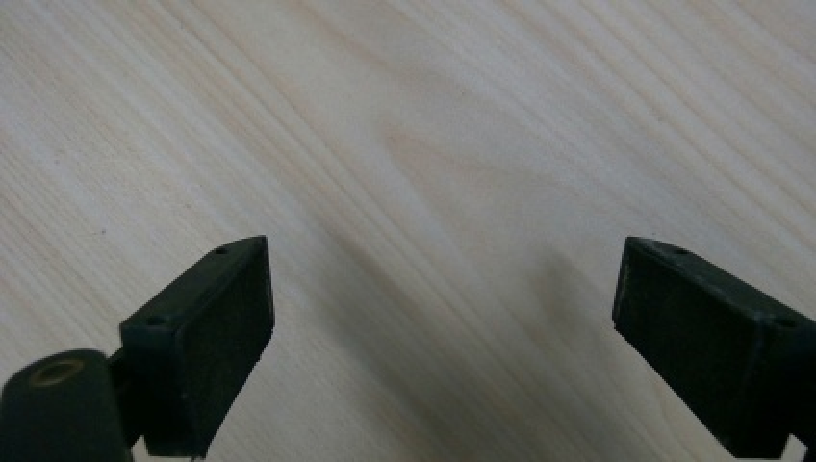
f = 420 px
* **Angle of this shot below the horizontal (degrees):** 86
